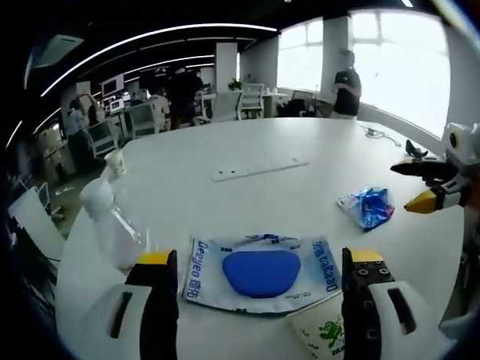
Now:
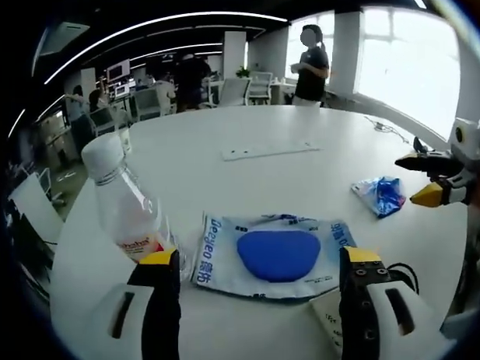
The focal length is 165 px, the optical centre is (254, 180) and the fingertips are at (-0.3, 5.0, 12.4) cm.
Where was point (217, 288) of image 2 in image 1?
[204, 303]
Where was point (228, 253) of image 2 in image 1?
[214, 272]
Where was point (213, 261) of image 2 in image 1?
[201, 279]
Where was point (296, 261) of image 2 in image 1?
[277, 279]
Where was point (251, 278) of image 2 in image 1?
[235, 295]
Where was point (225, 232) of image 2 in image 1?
[212, 253]
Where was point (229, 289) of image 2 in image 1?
[215, 304]
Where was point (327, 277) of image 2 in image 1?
[306, 293]
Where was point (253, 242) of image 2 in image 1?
[237, 261]
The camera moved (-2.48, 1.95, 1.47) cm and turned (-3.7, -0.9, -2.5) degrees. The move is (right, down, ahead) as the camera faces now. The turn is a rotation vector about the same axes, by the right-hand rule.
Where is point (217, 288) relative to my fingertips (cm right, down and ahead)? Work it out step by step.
Match in image 1: (204, 303)
Lens distortion: too large to triangulate
Estimated depth ≈ 15.4 cm
Right of the camera ≈ -4.2 cm
Down from the camera ≈ 12.2 cm
From the fingertips = (right, down, depth) − fingertips = (-4.2, 12.2, 15.4) − (-0.3, 5.0, 12.4) = (-3.9, 7.2, 3.0) cm
Between the fingers? no
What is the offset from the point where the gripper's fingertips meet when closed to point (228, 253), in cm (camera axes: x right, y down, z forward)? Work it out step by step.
Match in image 1: (214, 272)
Lens distortion: too large to triangulate
Estimated depth ≈ 19.4 cm
Right of the camera ≈ -3.3 cm
Down from the camera ≈ 9.3 cm
From the fingertips = (right, down, depth) − fingertips = (-3.3, 9.3, 19.4) − (-0.3, 5.0, 12.4) = (-3.0, 4.3, 7.0) cm
Between the fingers? no
